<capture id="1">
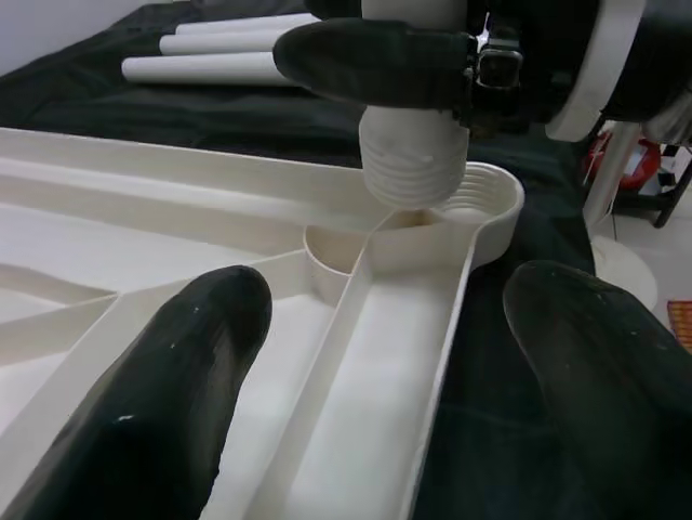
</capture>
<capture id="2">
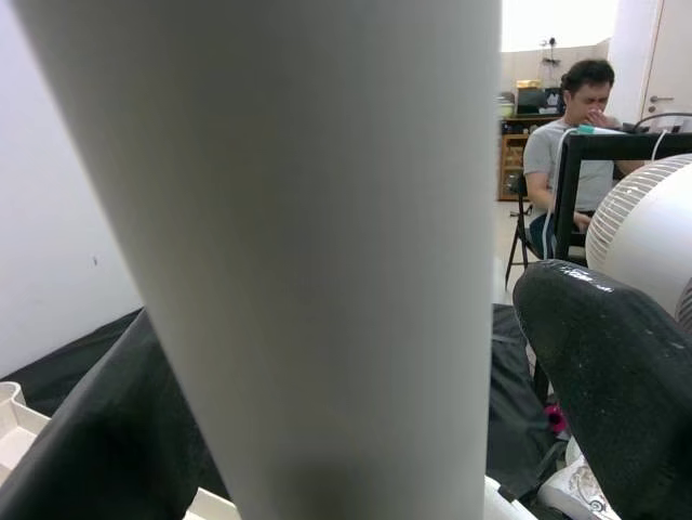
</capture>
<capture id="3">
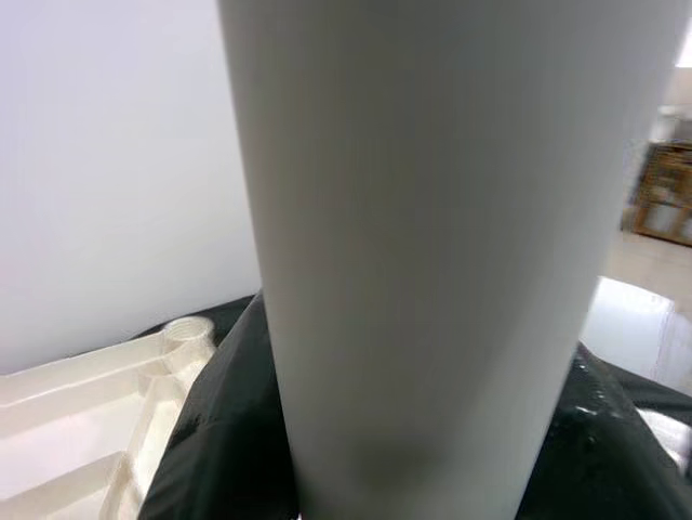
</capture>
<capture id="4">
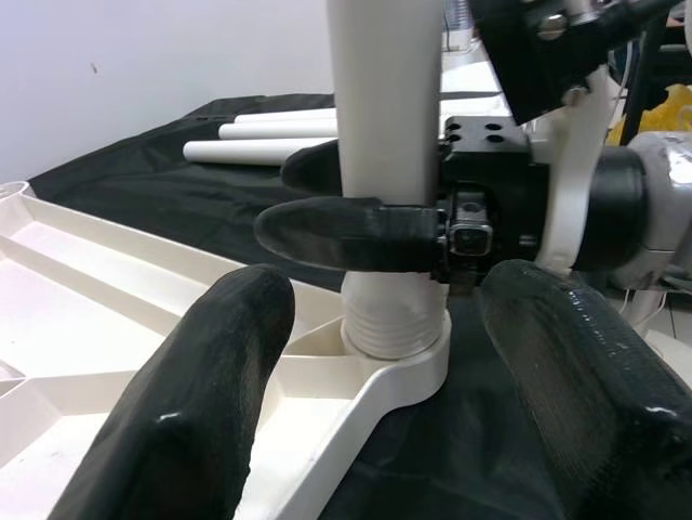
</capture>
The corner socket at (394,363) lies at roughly 7.4 in from the camera.
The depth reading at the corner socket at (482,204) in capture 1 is 9.5 in.
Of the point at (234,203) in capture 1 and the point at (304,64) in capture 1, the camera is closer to the point at (304,64) in capture 1.
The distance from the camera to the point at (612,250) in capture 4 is 5.7 in.
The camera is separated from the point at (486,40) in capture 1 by 4.6 in.
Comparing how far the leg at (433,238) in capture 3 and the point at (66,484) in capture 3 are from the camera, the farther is the point at (66,484) in capture 3.
